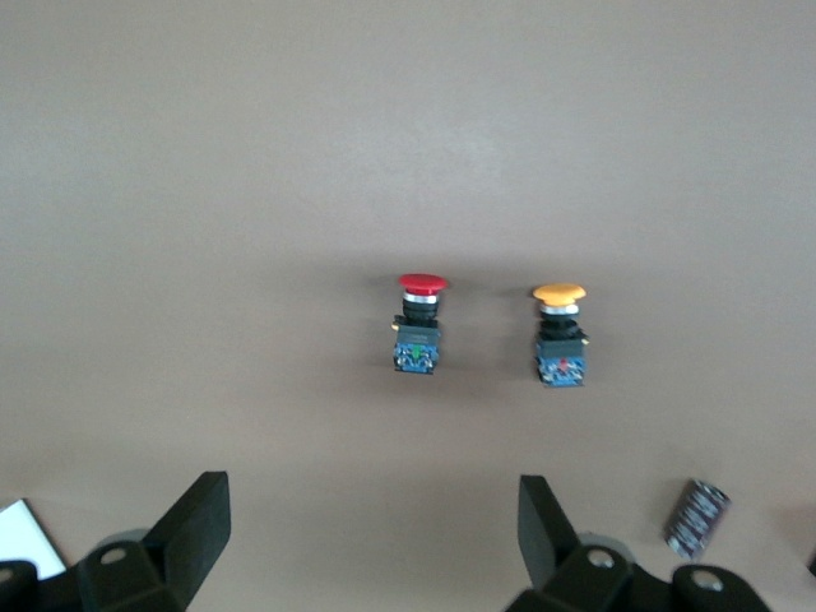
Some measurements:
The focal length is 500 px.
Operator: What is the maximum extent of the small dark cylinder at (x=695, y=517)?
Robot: 6.5 centimeters
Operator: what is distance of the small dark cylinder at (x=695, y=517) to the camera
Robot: 41.6 centimeters
